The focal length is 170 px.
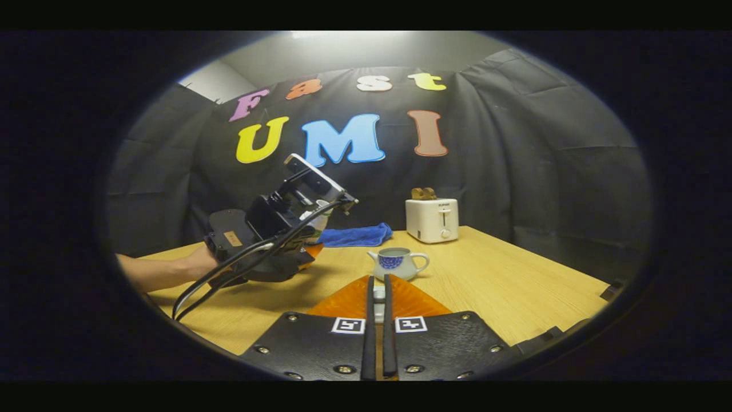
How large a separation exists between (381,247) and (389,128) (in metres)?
0.540

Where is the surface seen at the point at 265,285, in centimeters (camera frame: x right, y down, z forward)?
(-19.8, 14.5, 26.9)

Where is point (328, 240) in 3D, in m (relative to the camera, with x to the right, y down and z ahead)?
(-0.121, 0.075, 0.545)

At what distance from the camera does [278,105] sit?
0.626m

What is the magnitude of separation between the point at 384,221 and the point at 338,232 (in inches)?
8.00

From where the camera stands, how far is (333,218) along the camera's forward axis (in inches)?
27.64

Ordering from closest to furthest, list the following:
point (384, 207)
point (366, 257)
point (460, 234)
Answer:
1. point (366, 257)
2. point (460, 234)
3. point (384, 207)

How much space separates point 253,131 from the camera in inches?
24.98

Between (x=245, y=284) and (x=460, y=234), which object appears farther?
(x=460, y=234)

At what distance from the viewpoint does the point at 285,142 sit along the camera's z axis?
2.140 feet

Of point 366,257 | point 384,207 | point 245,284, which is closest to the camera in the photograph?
point 245,284

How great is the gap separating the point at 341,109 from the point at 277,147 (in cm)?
35.8

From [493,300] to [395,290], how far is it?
0.662ft

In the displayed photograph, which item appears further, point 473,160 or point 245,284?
point 473,160

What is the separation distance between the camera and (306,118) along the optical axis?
633 millimetres

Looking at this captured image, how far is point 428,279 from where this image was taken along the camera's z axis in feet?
0.950

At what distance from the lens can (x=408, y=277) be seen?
0.283m

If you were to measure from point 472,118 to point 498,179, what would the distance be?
36.7 centimetres

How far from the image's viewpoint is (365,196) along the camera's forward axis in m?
0.677

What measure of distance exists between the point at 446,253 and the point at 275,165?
0.776 m

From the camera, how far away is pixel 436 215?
47.4 cm

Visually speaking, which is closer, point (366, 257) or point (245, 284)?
point (245, 284)

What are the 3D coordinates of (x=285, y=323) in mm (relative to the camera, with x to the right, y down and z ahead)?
(-40, 57, 61)
